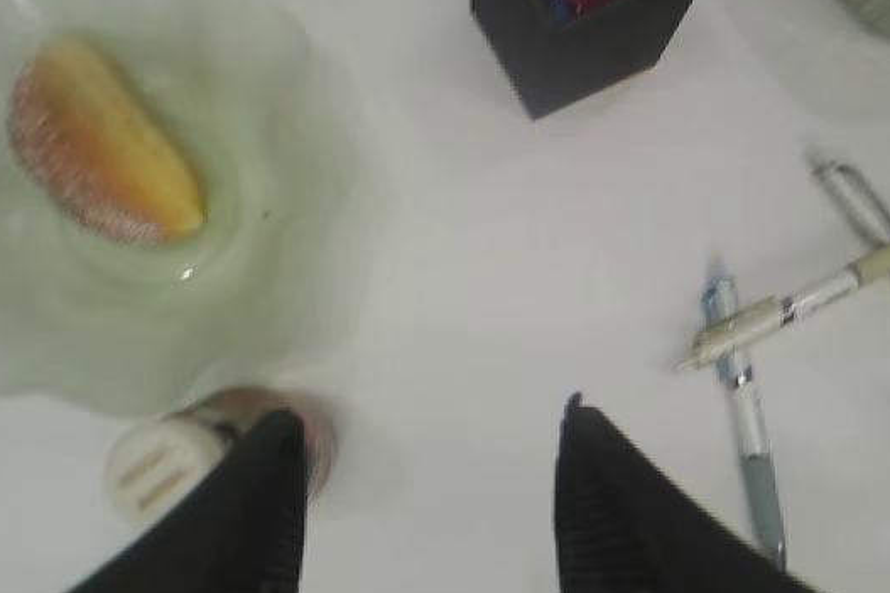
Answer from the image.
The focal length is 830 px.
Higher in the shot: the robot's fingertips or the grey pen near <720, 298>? In the shot, the grey pen near <720, 298> appears higher than the robot's fingertips.
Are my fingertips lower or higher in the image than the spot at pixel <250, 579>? The fingertips are higher in the image.
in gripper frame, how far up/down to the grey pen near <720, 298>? You'd move 9 centimeters down.
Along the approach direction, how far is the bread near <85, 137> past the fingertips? About 25 centimeters.
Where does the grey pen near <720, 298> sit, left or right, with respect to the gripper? Right, I think.
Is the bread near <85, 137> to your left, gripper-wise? Yes
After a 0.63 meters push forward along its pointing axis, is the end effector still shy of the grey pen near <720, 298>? No
